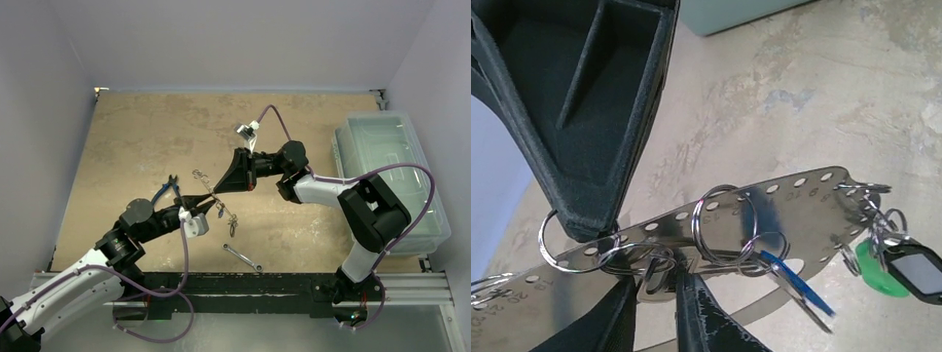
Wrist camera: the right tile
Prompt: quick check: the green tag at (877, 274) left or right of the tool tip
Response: Right.

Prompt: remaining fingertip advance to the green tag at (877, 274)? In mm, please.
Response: 12 millimetres.

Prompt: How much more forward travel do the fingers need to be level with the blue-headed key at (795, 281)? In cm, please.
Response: 0.7 centimetres.

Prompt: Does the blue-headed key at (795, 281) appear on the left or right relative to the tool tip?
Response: Right.

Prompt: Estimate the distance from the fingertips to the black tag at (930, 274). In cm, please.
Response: 9.3 centimetres.

